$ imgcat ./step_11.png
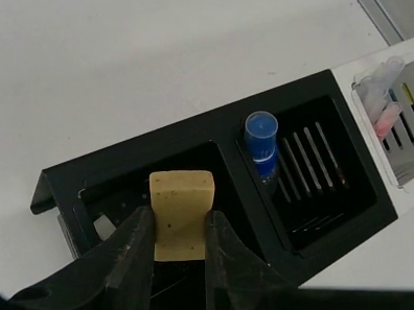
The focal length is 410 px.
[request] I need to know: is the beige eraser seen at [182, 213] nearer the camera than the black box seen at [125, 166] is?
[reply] yes
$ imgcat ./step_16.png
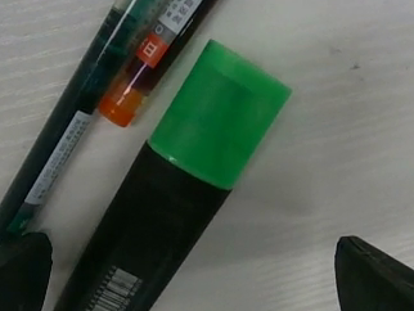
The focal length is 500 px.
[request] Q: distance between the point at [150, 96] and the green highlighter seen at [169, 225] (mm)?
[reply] Somewhere around 36 millimetres.
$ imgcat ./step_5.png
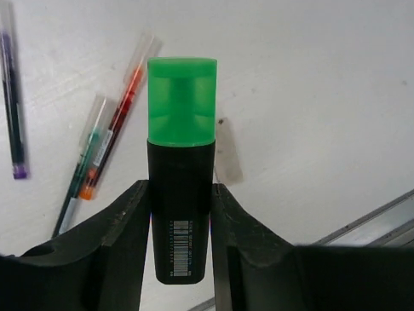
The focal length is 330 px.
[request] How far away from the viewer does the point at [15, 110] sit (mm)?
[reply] That's 250 millimetres.
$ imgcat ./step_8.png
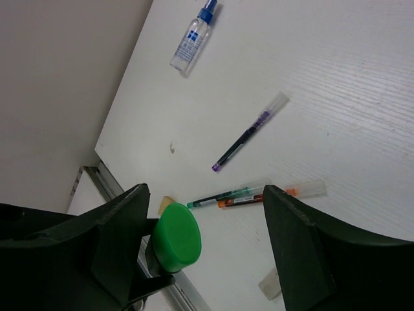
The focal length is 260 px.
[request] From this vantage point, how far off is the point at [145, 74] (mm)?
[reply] Roughly 552 millimetres from the viewpoint.
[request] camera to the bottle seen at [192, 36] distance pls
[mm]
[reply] The depth is 421 millimetres.
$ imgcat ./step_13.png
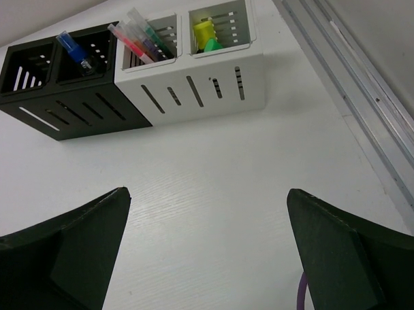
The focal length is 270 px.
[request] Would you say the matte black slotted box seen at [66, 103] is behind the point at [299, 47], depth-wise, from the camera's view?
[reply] no
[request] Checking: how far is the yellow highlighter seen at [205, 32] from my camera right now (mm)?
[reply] Close to 361 millimetres.
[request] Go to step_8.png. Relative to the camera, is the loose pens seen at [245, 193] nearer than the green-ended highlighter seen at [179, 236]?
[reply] no
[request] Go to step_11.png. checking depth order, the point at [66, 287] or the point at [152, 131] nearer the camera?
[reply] That would be the point at [66, 287].
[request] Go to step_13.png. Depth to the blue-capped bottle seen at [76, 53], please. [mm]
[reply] Close to 379 millimetres.
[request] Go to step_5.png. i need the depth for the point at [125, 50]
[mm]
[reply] About 265 millimetres from the camera.
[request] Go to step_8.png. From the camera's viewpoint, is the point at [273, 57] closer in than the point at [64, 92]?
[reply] yes
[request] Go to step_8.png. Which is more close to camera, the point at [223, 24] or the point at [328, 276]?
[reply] The point at [328, 276] is the nearer one.
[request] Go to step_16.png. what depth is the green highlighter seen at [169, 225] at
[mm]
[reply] The camera is 137 millimetres from the green highlighter seen at [169, 225].
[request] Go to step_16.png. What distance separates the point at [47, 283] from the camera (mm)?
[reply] Estimated at 146 millimetres.
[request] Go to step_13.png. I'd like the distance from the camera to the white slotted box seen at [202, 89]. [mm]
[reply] Roughly 363 millimetres.
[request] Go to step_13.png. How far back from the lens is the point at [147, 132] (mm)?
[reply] It's 451 millimetres away.
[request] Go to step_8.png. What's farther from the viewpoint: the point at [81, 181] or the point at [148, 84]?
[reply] It's the point at [81, 181].
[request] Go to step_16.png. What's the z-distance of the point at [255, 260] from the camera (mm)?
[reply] Approximately 160 millimetres.
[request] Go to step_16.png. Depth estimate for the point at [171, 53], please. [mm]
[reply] Somewhere near 131 millimetres.
